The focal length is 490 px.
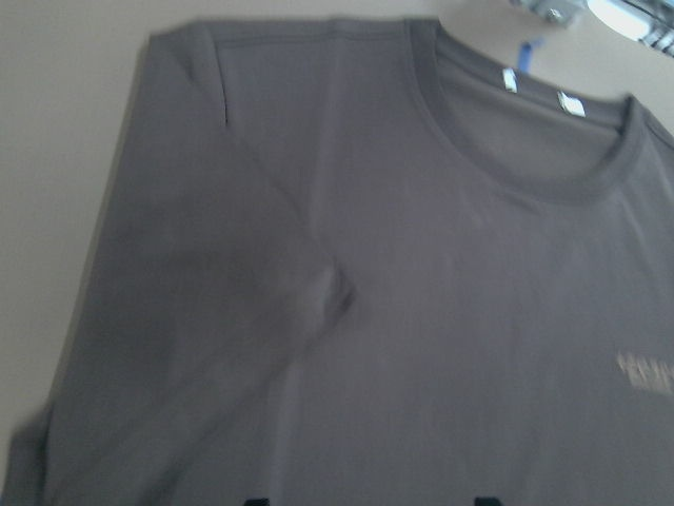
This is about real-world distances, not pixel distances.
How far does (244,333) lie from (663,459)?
0.279 metres

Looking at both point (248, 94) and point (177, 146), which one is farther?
point (248, 94)

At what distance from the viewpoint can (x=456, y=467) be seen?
264 mm

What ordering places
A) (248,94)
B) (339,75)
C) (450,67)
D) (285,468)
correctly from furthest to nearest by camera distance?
(450,67), (339,75), (248,94), (285,468)

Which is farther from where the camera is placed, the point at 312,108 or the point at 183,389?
the point at 312,108

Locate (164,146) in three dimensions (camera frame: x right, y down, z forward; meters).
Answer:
(-0.090, -0.057, 0.254)

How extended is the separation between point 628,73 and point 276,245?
0.325m

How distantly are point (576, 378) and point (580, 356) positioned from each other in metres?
0.015

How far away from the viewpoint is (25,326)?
215 mm

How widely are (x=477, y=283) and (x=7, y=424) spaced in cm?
24.7

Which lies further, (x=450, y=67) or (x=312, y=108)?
(x=450, y=67)

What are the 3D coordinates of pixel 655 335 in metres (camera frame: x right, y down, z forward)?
(0.217, 0.055, 0.333)

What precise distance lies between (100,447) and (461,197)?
23.7cm

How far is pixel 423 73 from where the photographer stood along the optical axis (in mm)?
321

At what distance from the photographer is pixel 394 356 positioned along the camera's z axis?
0.267 meters

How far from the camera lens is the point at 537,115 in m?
0.345

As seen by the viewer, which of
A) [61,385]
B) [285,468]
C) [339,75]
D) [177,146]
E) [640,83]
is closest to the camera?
[61,385]

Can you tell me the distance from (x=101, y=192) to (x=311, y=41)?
153 millimetres

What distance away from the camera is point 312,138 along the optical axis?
0.283 metres

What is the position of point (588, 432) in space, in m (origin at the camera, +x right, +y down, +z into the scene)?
(0.152, 0.107, 0.297)

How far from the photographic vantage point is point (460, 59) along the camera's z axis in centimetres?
33.4

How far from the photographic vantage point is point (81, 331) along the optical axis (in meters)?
0.222

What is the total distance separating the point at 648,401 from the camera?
0.318m
